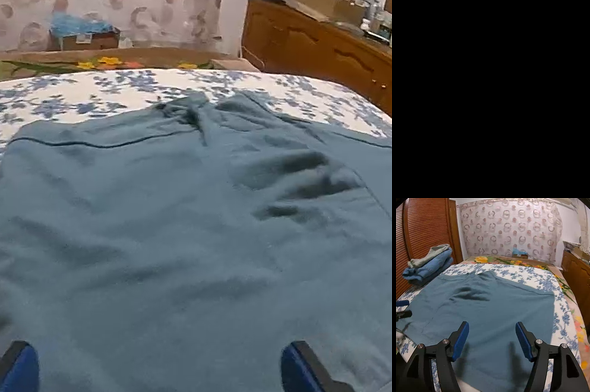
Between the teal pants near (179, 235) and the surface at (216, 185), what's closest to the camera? the teal pants near (179, 235)
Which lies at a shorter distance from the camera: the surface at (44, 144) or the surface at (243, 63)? the surface at (44, 144)
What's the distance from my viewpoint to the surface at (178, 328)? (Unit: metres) approximately 0.145 m
